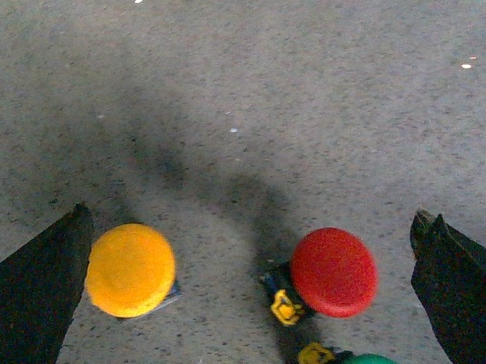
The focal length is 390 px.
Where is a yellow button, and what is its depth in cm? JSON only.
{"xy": [132, 270], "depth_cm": 15.8}
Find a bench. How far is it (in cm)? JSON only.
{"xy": [213, 43], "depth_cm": 33.3}
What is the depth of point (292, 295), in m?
0.185
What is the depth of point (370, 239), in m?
0.250
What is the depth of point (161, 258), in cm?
16.3
